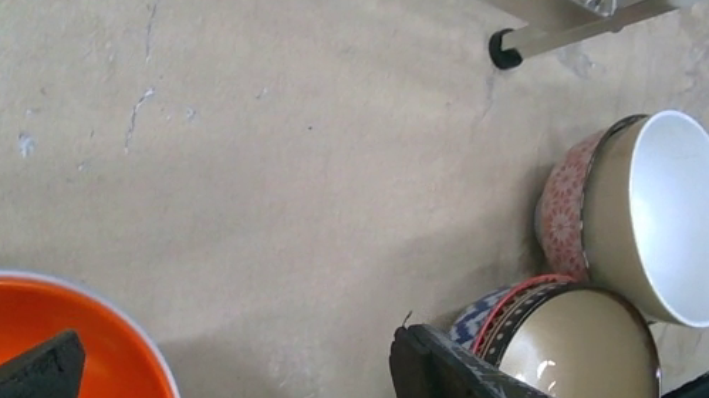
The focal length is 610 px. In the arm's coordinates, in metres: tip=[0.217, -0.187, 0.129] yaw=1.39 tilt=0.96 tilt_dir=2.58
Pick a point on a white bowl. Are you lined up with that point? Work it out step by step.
White bowl: at (662, 206)
Spot straight below the gripper: (122, 301)
Offset right in the picture ≈ 0.304 m
Offset up in the picture ≈ 0.049 m
Picture right, in the arm's axes = (cos(yaw), sin(yaw)) = (cos(1.39), sin(1.39)) = (0.180, 0.984)
Picture up, in the arm's axes = (-sin(yaw), cos(yaw)) = (-0.984, 0.180)
Move = offset right × picture right + offset up × picture up = 0.304 × (0.180, 0.984) + 0.049 × (-0.984, 0.180) = (0.007, 0.308) m
Target = tip + move = (0.217, -0.187) + (0.007, 0.308) = (0.224, 0.121) m
Length of the move = √(0.007² + 0.308²) = 0.308 m
Lined up (within 0.02 m)? 0.308 ≥ 0.02, so no
